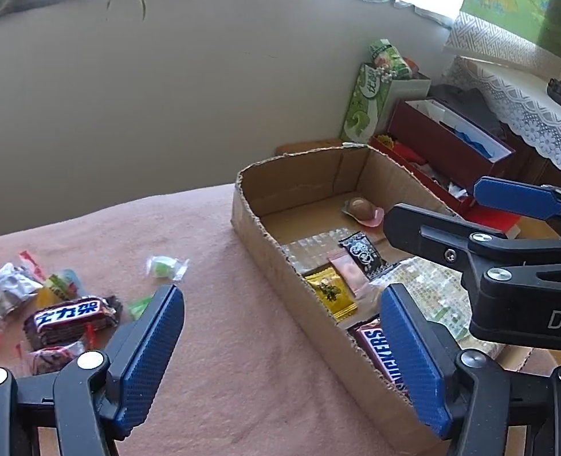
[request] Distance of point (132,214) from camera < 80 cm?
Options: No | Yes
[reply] Yes
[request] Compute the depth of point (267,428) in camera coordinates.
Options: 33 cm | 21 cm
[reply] 21 cm
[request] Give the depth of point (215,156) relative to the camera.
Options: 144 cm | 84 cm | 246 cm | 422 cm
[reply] 84 cm
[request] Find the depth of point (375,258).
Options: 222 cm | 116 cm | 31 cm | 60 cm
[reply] 31 cm
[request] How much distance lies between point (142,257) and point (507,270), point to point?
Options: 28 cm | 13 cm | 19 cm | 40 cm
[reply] 28 cm
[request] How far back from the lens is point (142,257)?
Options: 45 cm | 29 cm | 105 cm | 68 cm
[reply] 29 cm
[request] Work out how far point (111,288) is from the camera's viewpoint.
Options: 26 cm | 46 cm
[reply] 26 cm
